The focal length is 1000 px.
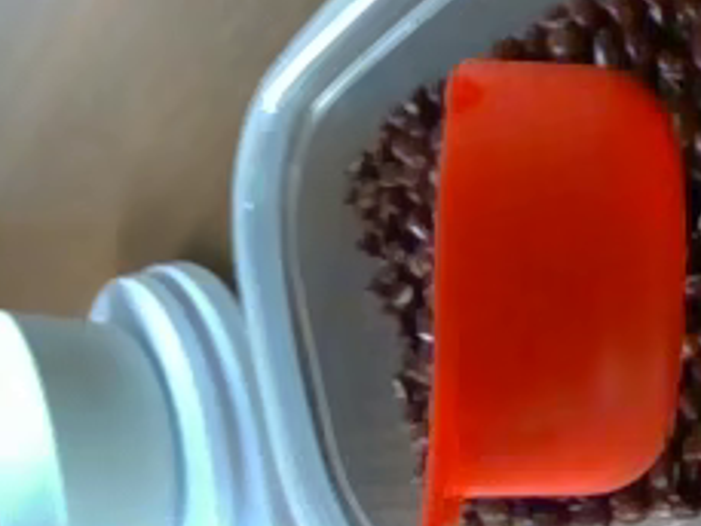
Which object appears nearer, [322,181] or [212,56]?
[322,181]

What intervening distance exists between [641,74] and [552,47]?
0.020m

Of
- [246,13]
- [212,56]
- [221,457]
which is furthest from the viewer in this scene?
[212,56]

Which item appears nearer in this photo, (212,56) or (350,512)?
(350,512)

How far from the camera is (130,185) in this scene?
518 mm

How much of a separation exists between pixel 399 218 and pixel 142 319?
196 mm

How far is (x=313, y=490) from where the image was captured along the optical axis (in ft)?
0.703

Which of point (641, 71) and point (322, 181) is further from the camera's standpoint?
point (322, 181)

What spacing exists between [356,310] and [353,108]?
47 millimetres

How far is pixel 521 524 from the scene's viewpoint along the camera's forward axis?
7.36 inches

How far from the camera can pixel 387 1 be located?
0.586ft

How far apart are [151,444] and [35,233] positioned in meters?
0.360

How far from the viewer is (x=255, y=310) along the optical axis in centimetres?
22.7

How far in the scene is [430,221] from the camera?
21.1cm

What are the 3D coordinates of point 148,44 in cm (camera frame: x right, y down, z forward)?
(-9.4, -10.3, 48.2)

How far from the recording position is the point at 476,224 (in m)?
0.104

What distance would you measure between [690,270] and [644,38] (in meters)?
0.039

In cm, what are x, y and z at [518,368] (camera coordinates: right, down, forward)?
(1.8, 1.1, 10.2)

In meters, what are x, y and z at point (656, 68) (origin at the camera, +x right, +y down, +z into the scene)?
(0.051, -0.032, 0.160)

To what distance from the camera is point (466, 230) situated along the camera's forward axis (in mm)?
104

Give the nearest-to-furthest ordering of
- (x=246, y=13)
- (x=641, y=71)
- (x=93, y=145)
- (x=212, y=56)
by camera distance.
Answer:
(x=641, y=71)
(x=246, y=13)
(x=212, y=56)
(x=93, y=145)

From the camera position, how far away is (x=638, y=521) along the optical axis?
0.169 m
